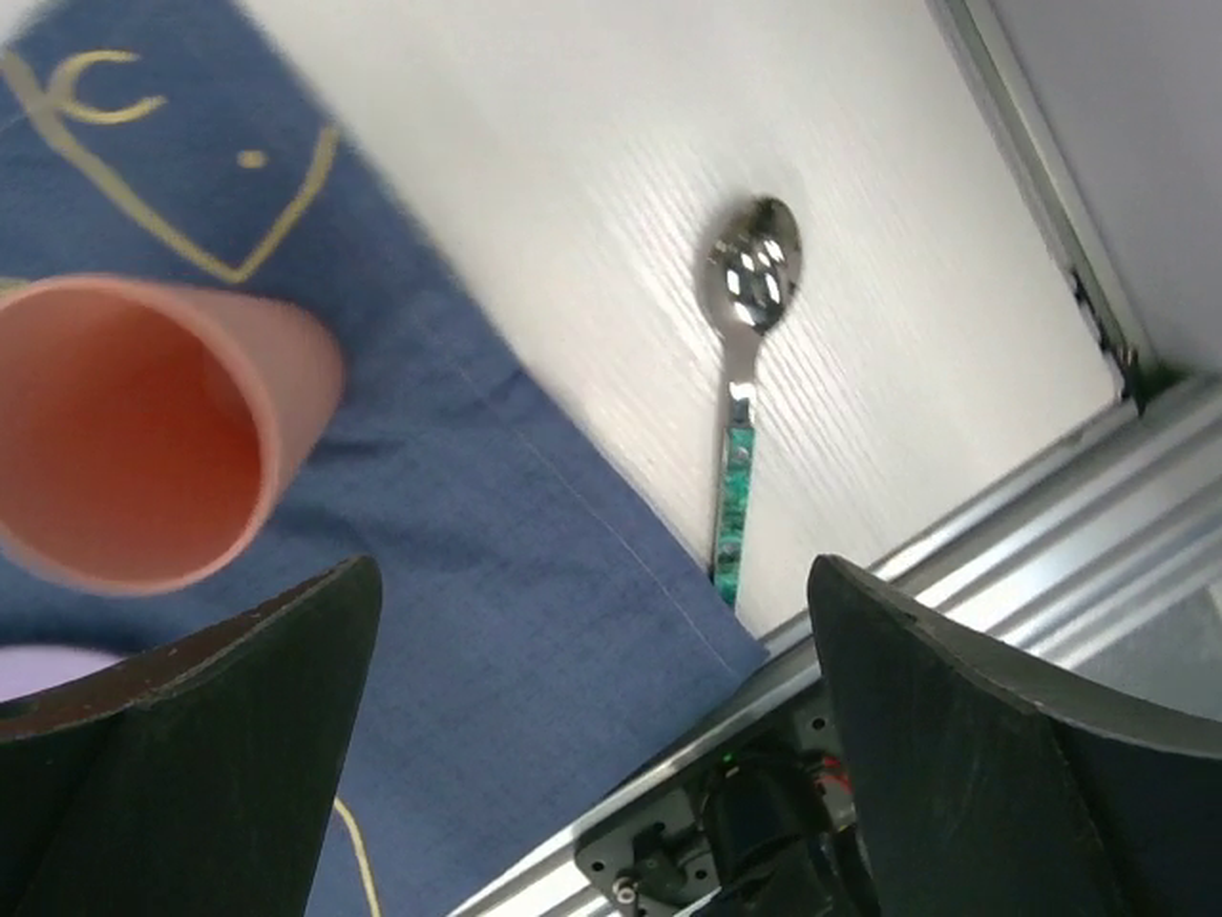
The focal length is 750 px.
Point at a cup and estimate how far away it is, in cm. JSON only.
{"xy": [163, 405], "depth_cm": 28.4}
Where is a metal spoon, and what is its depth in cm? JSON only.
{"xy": [753, 266], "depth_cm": 30.0}
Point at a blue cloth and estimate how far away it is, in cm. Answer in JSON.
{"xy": [554, 640], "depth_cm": 36.2}
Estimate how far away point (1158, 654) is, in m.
0.397
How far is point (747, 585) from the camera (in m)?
0.366
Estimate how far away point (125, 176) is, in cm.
29.0
